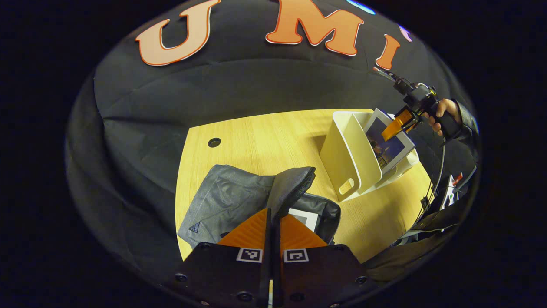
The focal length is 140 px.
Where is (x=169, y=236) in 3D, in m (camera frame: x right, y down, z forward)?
(-0.483, 0.427, 0.390)

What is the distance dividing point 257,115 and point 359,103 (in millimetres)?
613

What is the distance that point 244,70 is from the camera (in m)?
0.40

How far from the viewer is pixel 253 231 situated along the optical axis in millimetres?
91

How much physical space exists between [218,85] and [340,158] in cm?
50.7

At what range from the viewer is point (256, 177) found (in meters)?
0.41

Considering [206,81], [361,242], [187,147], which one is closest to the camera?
[361,242]

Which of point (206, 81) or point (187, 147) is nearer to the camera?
point (206, 81)

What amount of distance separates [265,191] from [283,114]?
0.47 m

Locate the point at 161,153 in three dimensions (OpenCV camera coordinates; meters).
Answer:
(-0.683, -0.010, 0.644)

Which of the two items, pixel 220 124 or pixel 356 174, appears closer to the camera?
pixel 356 174

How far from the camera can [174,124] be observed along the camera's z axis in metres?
0.54

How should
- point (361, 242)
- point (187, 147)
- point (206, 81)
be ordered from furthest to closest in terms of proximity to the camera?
point (187, 147) → point (206, 81) → point (361, 242)

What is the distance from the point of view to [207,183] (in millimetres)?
382

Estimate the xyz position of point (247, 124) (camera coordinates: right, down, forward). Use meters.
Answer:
(-0.120, -0.157, 0.625)

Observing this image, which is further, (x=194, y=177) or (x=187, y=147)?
(x=187, y=147)

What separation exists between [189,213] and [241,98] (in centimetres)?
51.8

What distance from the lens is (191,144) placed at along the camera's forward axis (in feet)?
1.80

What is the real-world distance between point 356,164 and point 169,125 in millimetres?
828

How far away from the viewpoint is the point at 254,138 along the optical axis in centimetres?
56.4

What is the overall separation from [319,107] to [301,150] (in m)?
0.34

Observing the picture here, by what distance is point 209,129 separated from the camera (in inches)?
24.08

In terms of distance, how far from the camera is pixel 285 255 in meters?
0.06
